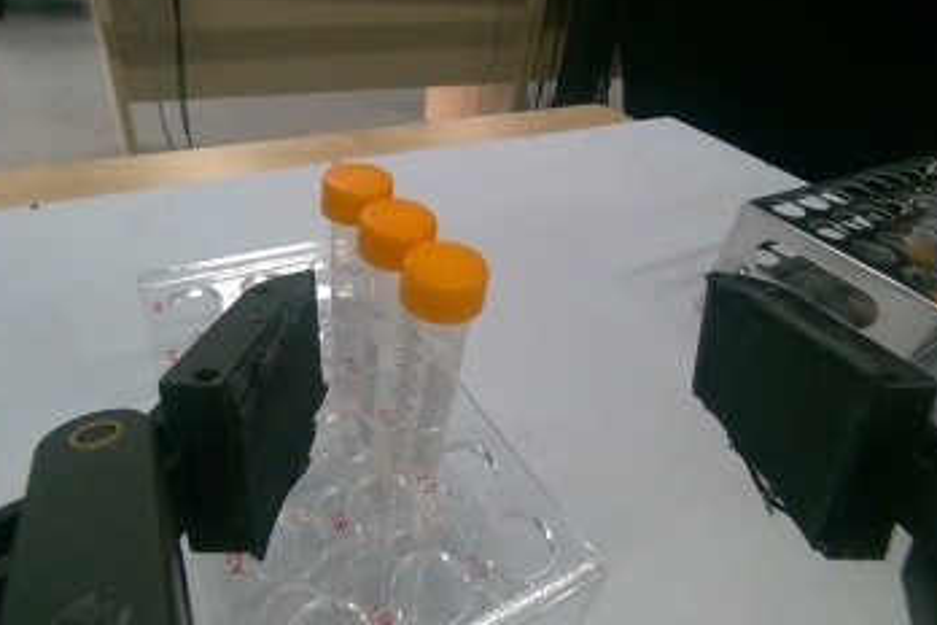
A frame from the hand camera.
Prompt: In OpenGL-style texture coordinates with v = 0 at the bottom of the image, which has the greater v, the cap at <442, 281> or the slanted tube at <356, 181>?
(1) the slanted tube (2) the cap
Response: (1)

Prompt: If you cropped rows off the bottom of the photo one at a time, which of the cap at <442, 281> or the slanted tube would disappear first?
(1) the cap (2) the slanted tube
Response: (1)

